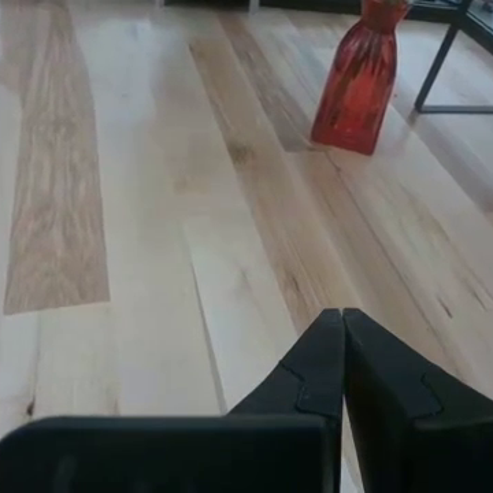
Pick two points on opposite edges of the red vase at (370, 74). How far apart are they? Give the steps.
Physical size: about 4.6 cm
Opposite edges: (332, 63), (393, 81)
Size in pixels = sqrt((393 - 332)^2 + (81 - 63)^2) = 64 px
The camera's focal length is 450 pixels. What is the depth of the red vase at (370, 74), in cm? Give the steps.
Distance = focal length * physical size / size in pixels = 450 * 4.6 / 64 = 32.3 cm
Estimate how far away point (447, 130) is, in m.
0.414
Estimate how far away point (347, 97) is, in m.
0.330
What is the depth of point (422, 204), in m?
0.327
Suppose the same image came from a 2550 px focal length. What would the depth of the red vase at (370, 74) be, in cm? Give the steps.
Distance = focal length * physical size / size in pixels = 2550 * 4.6 / 64 = 183.3 cm
